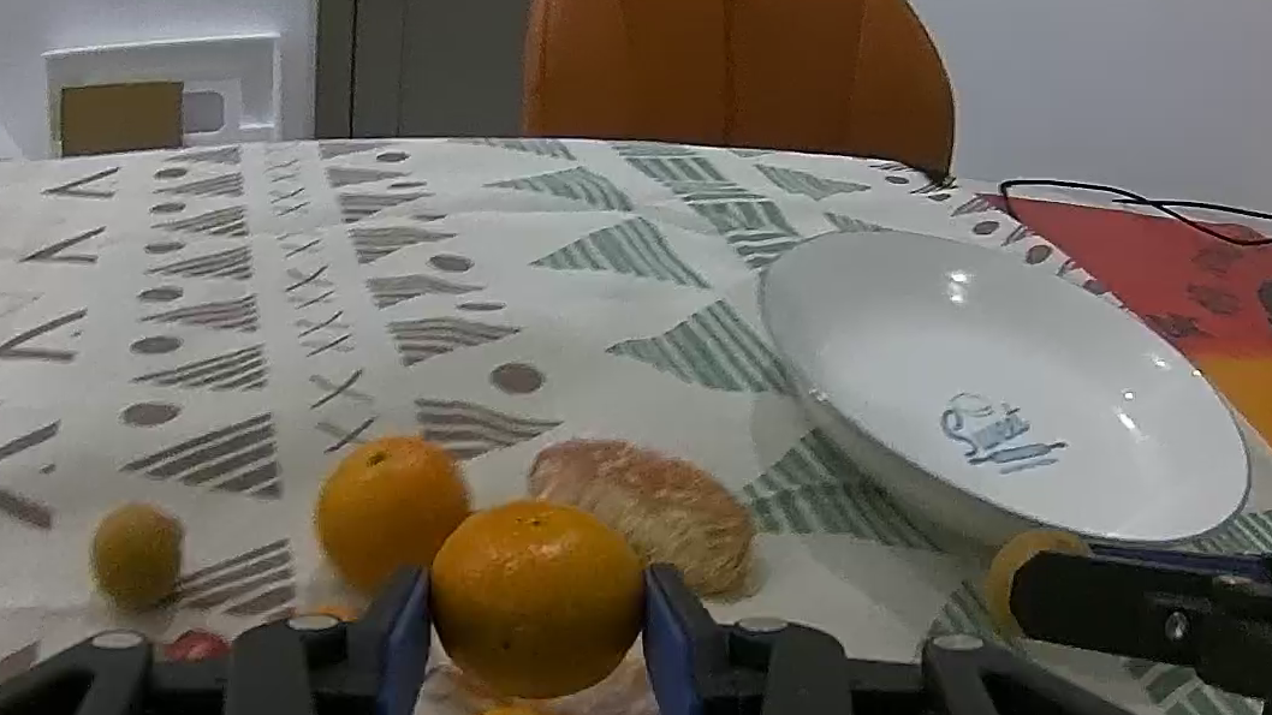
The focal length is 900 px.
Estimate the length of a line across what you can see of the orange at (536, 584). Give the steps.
Actual size ≈ 3.2 cm
Opposite edges: (536, 501), (536, 697)
Size in pixels = 697 - 501 = 196 px
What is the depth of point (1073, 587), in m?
0.149
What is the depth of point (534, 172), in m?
0.495
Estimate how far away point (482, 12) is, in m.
1.620
